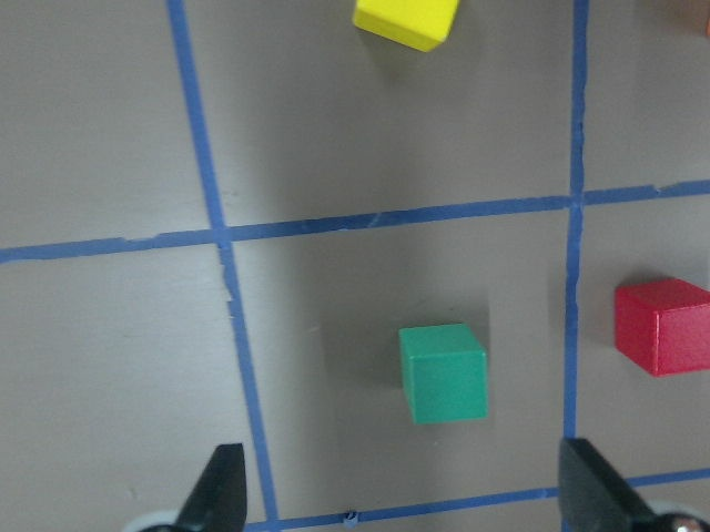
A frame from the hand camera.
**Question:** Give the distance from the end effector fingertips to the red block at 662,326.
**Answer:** 25.0 cm

